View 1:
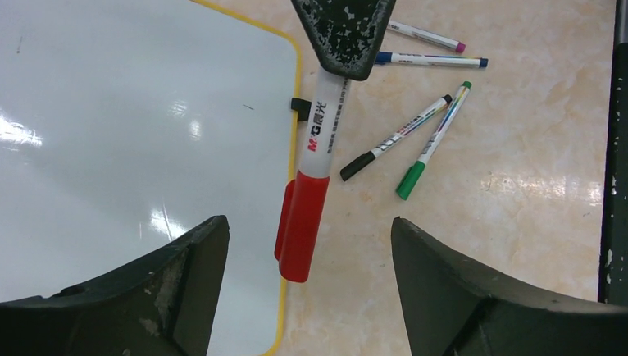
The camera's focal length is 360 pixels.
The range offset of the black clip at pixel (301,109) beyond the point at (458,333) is 316 millimetres.
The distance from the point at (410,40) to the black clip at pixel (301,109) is 152 millimetres.
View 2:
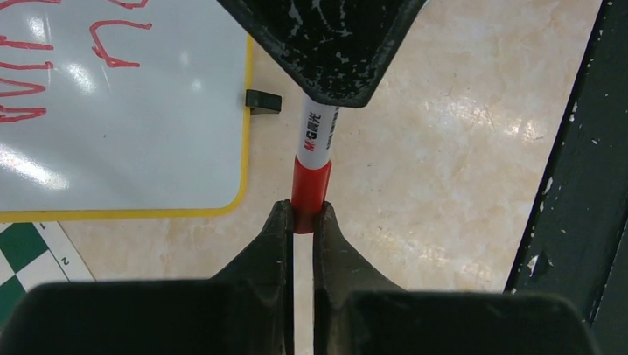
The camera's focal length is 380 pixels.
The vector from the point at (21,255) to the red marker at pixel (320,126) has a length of 347 millimetres.
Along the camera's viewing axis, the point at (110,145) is 226 millimetres out.
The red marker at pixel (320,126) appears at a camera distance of 98 millimetres.
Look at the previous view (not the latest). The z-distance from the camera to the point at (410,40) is 413 millimetres.
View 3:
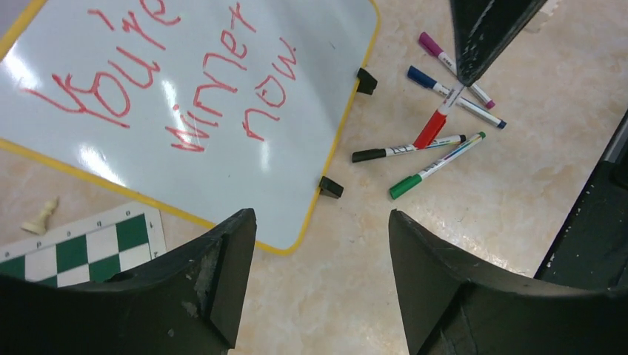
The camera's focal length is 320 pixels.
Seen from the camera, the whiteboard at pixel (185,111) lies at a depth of 270 millimetres.
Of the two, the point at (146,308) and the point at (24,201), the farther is the point at (24,201).
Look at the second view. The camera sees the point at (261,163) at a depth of 317 millimetres.
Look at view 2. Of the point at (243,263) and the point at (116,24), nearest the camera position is the point at (243,263).
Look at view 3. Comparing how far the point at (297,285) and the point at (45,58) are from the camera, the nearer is the point at (45,58).
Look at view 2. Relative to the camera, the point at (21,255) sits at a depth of 319 millimetres.
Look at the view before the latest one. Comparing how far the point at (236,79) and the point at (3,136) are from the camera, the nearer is the point at (3,136).
